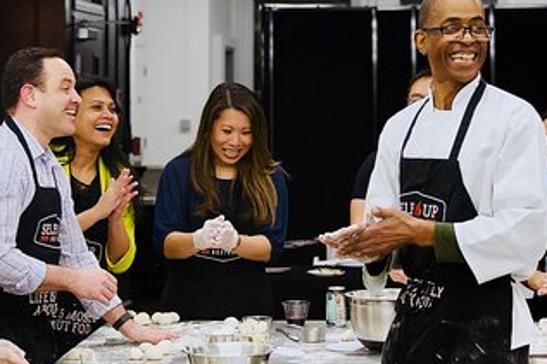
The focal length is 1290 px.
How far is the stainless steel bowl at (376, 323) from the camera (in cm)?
379.9
